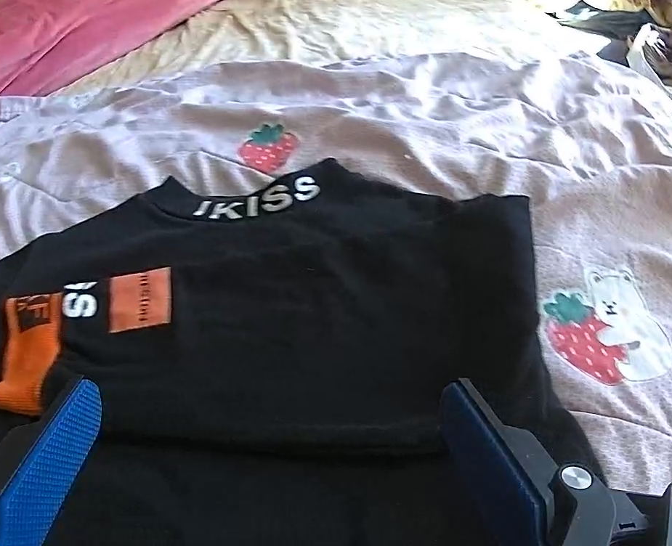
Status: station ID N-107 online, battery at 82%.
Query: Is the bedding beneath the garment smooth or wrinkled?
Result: Wrinkled
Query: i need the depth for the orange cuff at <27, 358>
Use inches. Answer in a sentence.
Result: The z-distance from the camera to the orange cuff at <27, 358> is 9.2 inches.
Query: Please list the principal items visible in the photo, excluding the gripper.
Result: Black sweatshirt, strawberry-print sheet, pink fabric, cream fabric
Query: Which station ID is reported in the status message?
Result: N-107
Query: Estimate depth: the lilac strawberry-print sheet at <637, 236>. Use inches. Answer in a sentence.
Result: Judging by eye, the lilac strawberry-print sheet at <637, 236> is 11.3 inches from the camera.
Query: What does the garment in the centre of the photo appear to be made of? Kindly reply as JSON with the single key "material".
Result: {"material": "fabric"}
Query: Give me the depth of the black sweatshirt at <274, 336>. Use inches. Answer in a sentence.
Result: The camera sees the black sweatshirt at <274, 336> at a depth of 9.6 inches.
